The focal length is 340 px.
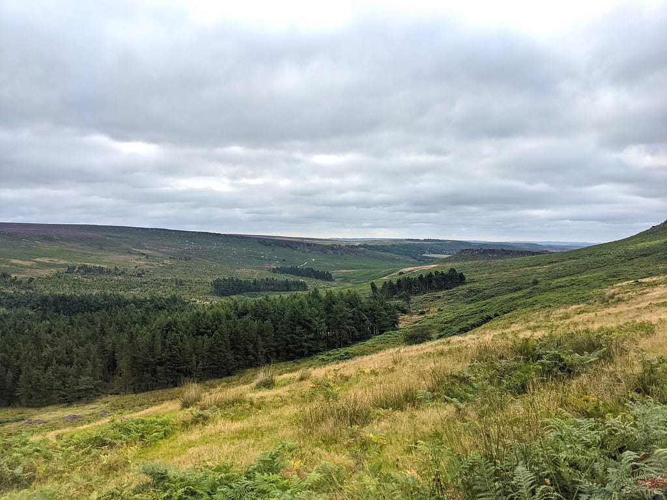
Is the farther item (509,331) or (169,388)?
(169,388)

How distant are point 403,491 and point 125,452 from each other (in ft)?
25.5

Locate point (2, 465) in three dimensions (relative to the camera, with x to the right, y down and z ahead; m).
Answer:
(-7.61, 4.97, 7.76)

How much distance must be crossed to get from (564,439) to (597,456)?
45 centimetres

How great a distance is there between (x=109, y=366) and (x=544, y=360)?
246 feet

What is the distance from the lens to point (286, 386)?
14195mm

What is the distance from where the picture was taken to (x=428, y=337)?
160 feet

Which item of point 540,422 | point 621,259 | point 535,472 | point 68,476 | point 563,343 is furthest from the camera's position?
point 621,259

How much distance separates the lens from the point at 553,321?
78.5ft

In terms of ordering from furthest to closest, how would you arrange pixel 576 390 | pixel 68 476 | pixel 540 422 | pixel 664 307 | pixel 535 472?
pixel 664 307, pixel 68 476, pixel 576 390, pixel 540 422, pixel 535 472

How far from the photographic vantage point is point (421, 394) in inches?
305

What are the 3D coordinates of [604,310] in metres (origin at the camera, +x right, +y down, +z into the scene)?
(20.19, 4.49, 25.16)

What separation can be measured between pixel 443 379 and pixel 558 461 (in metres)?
5.79

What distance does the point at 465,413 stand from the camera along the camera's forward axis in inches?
237

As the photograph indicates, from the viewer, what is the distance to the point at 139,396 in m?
50.7

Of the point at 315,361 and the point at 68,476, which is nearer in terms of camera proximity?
the point at 68,476

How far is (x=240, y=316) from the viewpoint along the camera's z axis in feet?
241

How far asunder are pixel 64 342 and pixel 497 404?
7631 centimetres

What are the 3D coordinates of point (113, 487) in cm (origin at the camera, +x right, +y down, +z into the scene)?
(-362, 392, 555)

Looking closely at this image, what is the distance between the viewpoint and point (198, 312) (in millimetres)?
70188

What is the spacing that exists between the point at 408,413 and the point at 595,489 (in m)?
4.65

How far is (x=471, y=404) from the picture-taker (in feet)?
20.4
